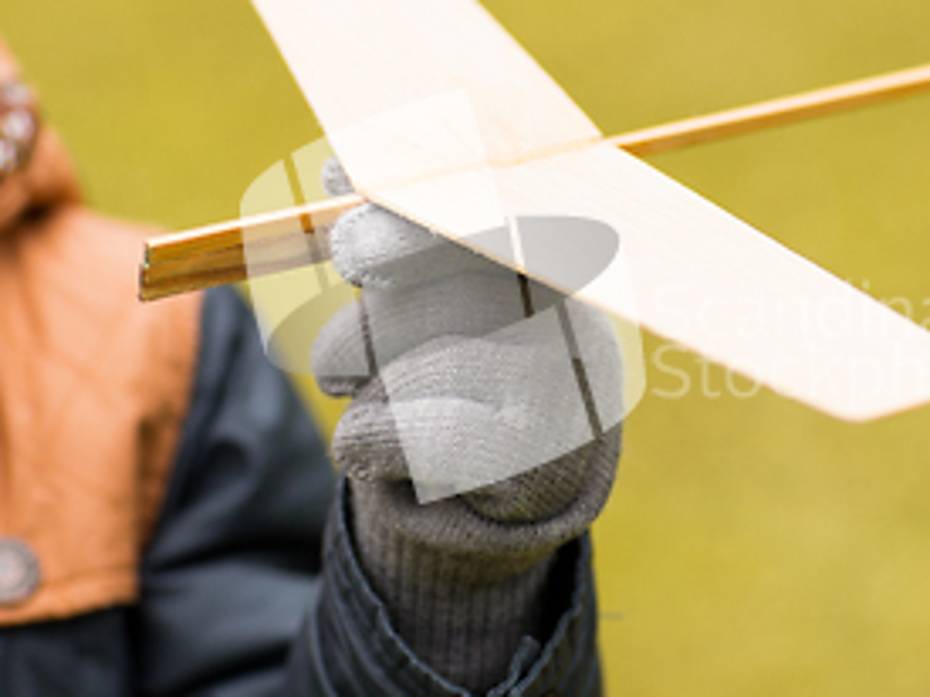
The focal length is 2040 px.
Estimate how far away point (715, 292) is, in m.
0.432
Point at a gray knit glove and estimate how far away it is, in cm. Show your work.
Pixel: (461, 438)
Edge pixels: (333, 160), (502, 675)
Apparent size = √((502 − 333)² + (675 − 160)²) = 542 px
Real size ≈ 12.4 cm
Depth = focal length × real size / apparent size = 2040 × 12.4 / 542 = 46.7 cm
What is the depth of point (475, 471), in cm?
45.0
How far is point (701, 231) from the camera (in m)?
0.455
